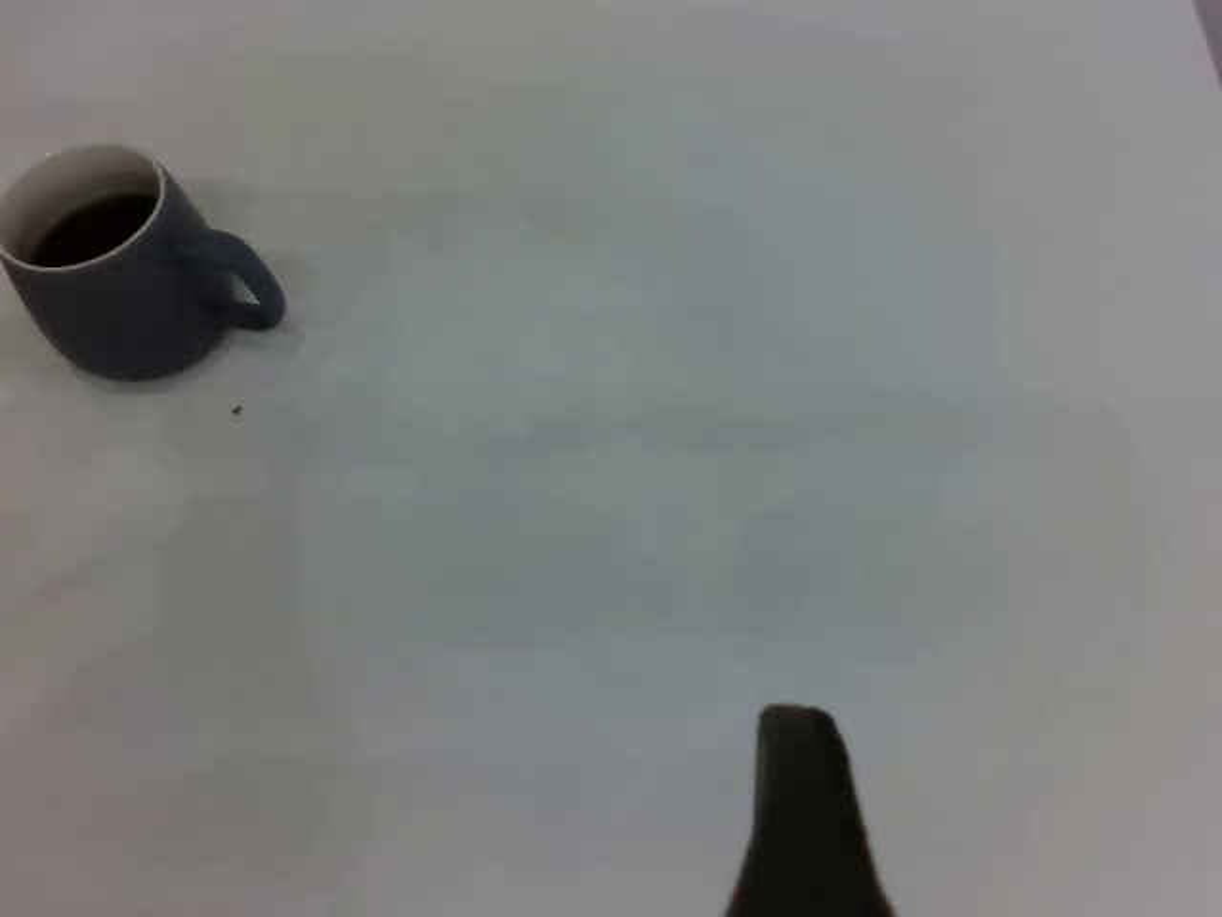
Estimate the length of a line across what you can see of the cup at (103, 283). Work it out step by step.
Actual span ~ 9.3 cm
Opposite edges: (42, 330), (200, 212)
Span in pixels = sqrt((200 - 42)**2 + (330 - 212)**2) = 197 px
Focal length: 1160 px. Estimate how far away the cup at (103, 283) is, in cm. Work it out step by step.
Depth = focal length * actual span / span in pixels = 1160 * 9.3 / 197 = 54.8 cm
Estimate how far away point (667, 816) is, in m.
0.47
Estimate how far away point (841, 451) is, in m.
0.56
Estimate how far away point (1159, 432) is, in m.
0.56
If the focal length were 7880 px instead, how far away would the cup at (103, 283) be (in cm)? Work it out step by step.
Depth = focal length * actual span / span in pixels = 7880 * 9.3 / 197 = 372.0 cm
